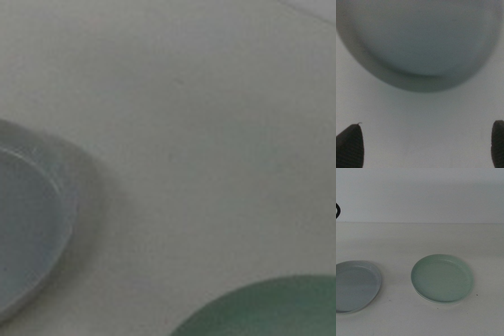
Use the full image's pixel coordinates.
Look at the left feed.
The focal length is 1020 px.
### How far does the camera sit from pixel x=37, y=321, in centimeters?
57.4

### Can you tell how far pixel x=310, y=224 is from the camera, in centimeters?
60.6

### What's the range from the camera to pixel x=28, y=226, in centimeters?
61.9

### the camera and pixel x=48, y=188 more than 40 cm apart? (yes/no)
yes

